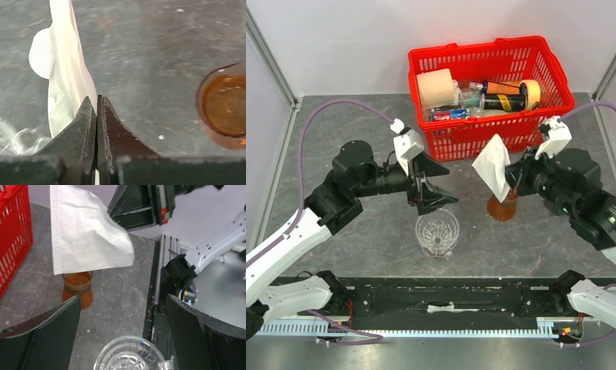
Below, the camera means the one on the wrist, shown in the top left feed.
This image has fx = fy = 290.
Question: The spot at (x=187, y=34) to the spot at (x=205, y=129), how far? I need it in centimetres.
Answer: Approximately 15 centimetres.

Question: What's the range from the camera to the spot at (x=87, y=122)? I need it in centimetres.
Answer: Approximately 11 centimetres.

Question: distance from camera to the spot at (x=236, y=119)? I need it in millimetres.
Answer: Approximately 401 millimetres.

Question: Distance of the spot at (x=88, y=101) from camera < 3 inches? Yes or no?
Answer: No.

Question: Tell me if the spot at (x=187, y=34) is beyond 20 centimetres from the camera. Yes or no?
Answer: Yes.

